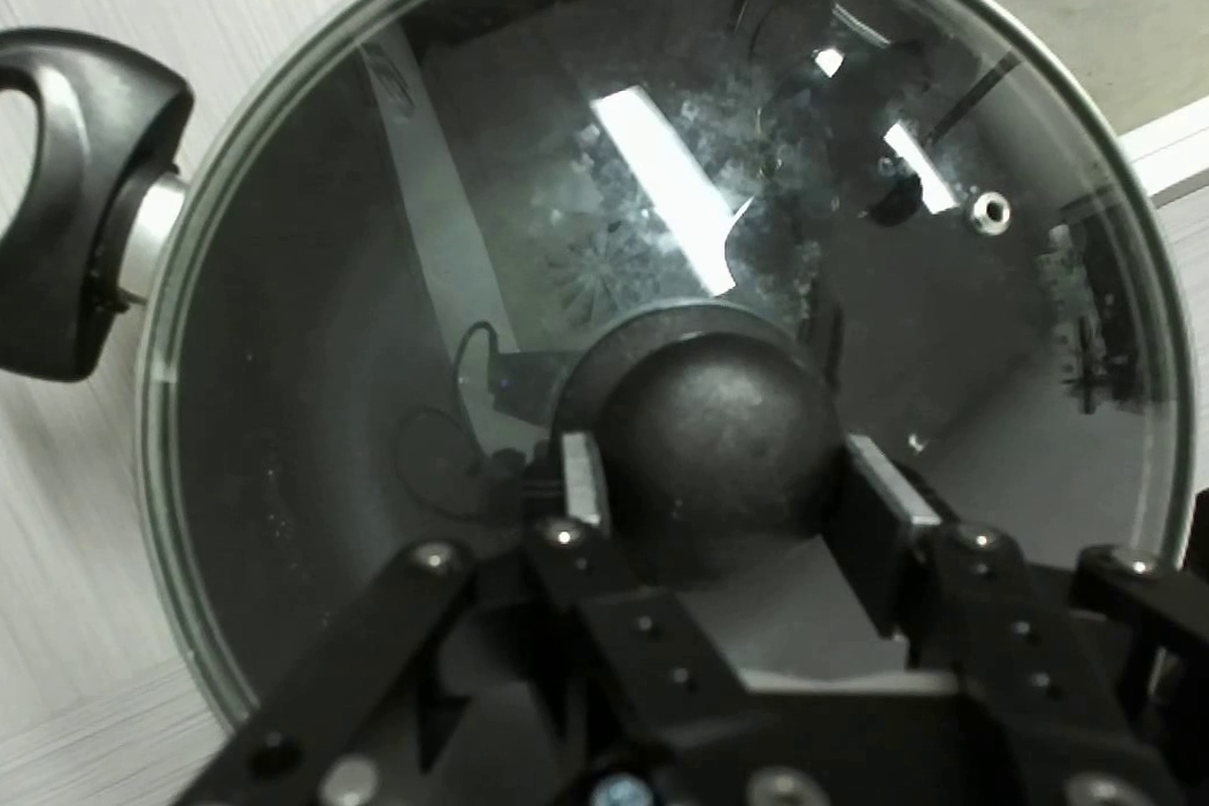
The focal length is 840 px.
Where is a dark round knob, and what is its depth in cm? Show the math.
Position in the image: (720, 423)
Edges: (684, 338), (753, 565)
Span in the image = sqrt((753 - 684)^2 + (565 - 338)^2) = 237 px
Real span ≈ 4.5 cm
Depth = focal length * real span / span in the image = 840 * 4.5 / 237 = 15.9 cm
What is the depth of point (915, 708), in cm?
9.5
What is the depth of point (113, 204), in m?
0.197
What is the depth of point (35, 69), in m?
0.194
